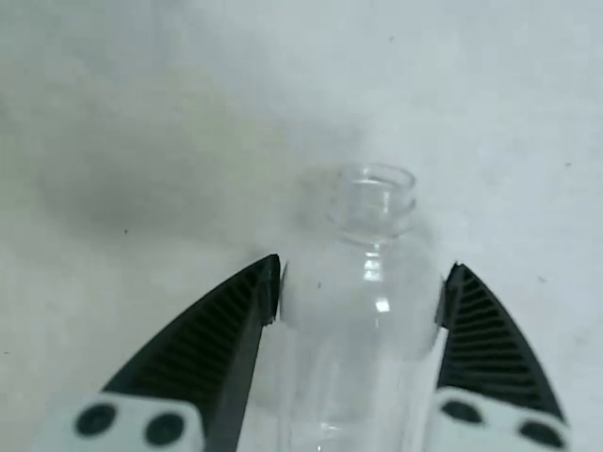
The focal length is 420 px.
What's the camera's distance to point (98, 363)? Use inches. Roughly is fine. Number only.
6
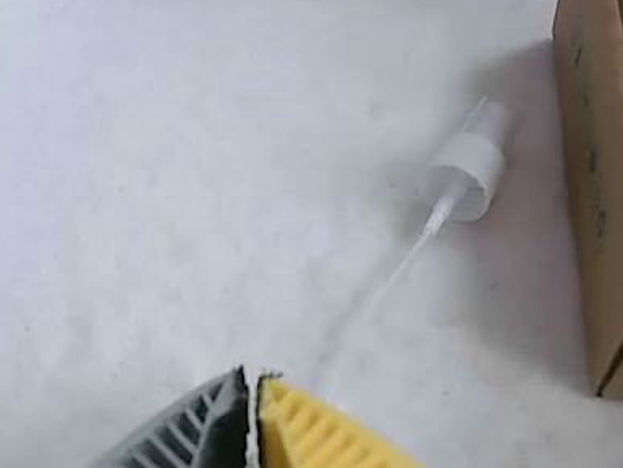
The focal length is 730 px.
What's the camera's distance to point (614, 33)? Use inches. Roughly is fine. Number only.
8
